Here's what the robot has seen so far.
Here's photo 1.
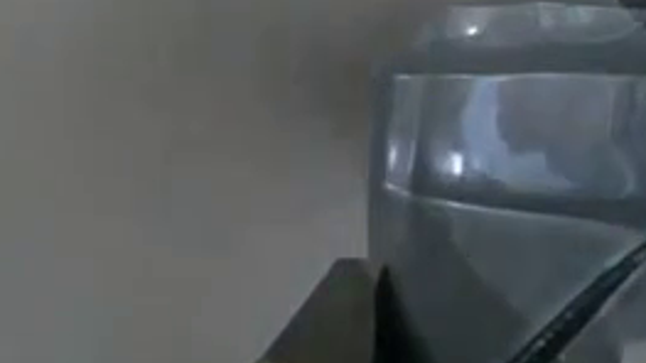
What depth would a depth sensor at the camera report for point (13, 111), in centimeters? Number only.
19.2
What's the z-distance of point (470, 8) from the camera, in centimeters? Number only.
19.5
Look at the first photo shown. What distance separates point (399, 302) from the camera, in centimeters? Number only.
9.0
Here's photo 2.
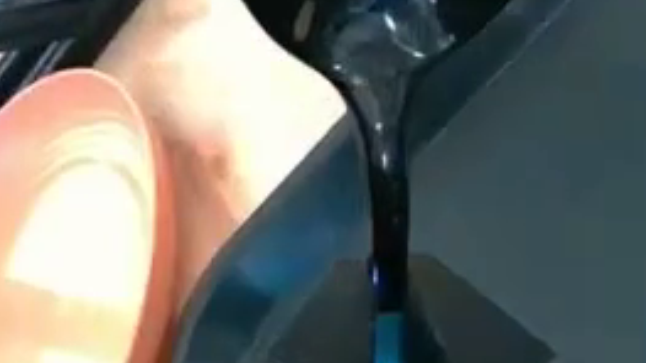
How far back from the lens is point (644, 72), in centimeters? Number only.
23.1
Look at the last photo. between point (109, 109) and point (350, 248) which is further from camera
point (109, 109)
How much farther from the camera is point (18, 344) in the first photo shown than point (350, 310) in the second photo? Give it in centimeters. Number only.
12.3
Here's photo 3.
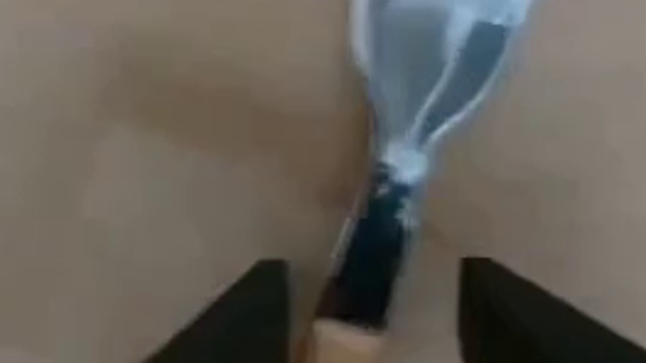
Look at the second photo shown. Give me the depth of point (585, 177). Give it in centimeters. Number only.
23.1
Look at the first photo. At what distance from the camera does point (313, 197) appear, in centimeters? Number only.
20.6
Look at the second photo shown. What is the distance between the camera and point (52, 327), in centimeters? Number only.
38.7
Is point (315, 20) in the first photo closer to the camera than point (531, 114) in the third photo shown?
No.
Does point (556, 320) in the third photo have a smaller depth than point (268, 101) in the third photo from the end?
Yes.
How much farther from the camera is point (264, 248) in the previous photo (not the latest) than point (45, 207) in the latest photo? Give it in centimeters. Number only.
17.8
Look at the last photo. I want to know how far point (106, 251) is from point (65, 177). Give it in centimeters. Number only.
1.1
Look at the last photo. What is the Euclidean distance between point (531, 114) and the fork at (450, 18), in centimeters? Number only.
1.8
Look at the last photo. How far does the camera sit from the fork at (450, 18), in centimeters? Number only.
10.4
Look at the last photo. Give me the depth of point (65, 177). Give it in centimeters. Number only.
10.0
